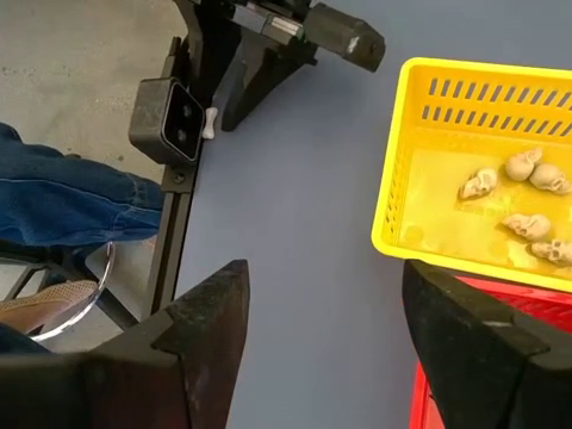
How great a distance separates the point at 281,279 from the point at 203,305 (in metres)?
0.185

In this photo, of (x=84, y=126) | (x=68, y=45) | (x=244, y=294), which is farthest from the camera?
(x=68, y=45)

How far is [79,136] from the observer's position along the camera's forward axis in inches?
53.02

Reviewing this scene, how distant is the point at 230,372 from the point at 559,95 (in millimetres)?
225

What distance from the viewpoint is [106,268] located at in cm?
106.6

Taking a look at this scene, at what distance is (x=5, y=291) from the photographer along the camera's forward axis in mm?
1150

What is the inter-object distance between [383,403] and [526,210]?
146 mm

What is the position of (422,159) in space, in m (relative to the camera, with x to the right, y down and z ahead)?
(0.091, -0.037, 0.257)

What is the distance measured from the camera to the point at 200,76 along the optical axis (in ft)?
0.913

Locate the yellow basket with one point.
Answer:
(520, 179)

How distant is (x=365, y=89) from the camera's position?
0.281m

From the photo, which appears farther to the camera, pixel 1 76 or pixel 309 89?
pixel 1 76

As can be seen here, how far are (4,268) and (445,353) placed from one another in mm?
1405

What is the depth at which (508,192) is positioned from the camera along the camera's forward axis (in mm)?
241

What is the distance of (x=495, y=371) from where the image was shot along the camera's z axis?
0.221 feet

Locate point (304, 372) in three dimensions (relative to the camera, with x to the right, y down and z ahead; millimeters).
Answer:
(12, 98, 242)

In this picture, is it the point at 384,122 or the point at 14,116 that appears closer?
the point at 384,122

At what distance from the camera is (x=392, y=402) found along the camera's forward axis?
0.747 feet
